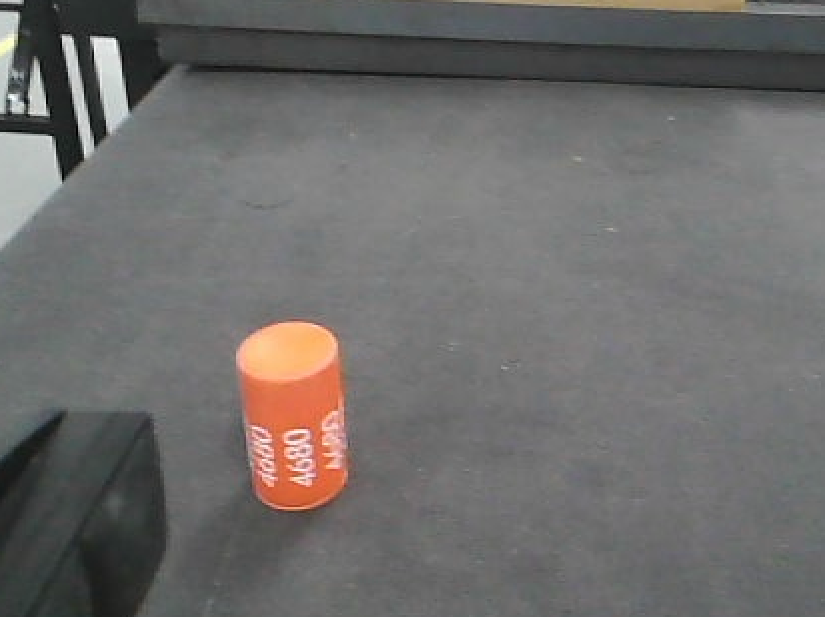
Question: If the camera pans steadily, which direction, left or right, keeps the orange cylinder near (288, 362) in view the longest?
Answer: Left

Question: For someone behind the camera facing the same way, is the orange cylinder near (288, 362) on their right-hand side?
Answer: No

